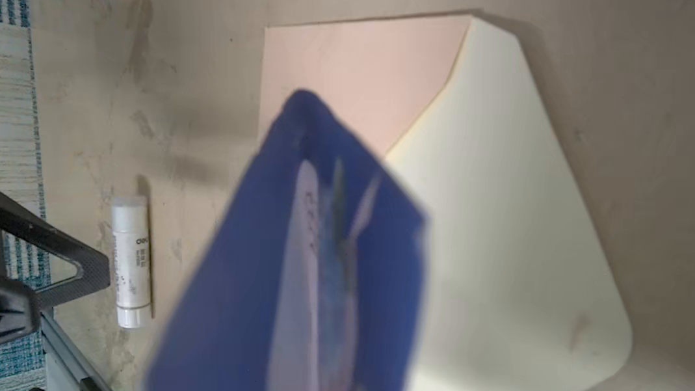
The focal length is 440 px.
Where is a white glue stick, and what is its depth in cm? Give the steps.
Pixel: (129, 210)
Edges: (129, 197), (133, 328)
Apparent size = sqrt((133 - 129)^2 + (328 - 197)^2) = 131 px
Real size ≈ 9.4 cm
Distance from the camera = focal length * real size / apparent size = 440 * 9.4 / 131 = 31.6 cm
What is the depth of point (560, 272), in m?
0.129
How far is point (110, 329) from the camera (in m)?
0.438
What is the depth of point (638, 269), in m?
0.116
